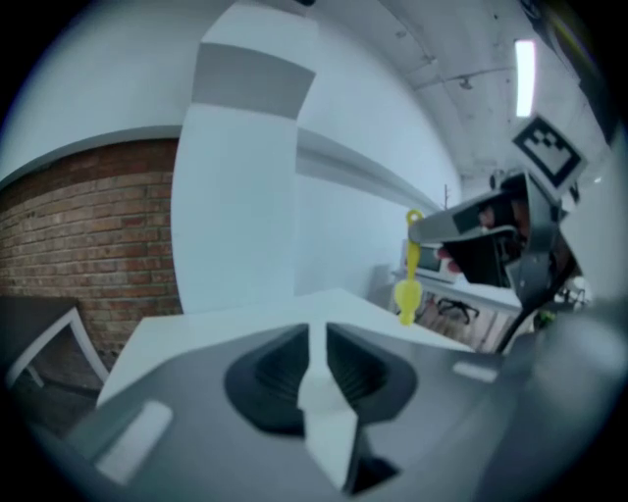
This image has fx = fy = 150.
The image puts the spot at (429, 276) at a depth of 81.4 cm.
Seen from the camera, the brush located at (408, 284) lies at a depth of 15.2 cm.
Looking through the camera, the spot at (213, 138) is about 33.4 cm away.
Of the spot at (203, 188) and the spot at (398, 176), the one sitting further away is the spot at (398, 176).
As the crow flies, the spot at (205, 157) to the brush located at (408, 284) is 57.2 cm.
